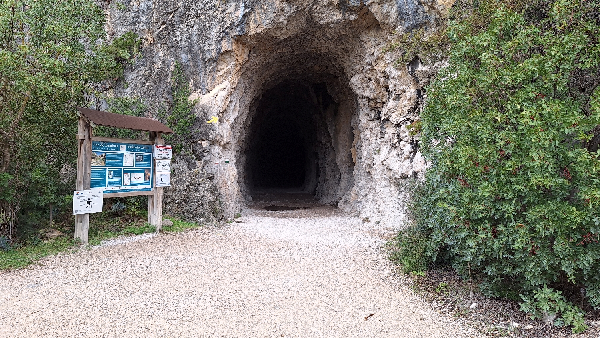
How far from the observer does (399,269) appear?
562 centimetres

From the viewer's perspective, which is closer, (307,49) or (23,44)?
(23,44)

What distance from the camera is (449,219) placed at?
161 inches

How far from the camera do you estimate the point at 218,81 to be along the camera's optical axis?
1110 cm

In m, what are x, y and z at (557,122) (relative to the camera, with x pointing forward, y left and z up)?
(3.16, -2.45, 0.44)

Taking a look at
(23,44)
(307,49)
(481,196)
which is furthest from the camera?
(307,49)

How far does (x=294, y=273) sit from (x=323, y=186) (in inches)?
538

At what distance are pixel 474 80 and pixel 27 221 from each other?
324 inches

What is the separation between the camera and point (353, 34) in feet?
36.7

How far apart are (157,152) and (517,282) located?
7.65 metres

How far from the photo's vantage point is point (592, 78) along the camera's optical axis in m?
3.65

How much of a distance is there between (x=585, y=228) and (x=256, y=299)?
371cm

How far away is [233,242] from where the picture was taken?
25.5 feet

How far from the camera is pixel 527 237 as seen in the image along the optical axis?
131 inches

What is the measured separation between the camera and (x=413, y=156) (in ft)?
31.4

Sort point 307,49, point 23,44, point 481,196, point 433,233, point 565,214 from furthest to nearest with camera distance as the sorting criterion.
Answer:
point 307,49
point 23,44
point 433,233
point 481,196
point 565,214

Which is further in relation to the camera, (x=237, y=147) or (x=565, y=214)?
(x=237, y=147)

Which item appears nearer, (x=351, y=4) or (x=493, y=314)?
(x=493, y=314)

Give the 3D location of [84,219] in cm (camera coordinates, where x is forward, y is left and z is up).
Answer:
(680, 442, -103)

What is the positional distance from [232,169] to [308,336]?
8.66 m

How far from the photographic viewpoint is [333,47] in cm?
1224

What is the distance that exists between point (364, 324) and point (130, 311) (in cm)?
271

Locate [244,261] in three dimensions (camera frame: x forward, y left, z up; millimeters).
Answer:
(6168, 1030, -1714)
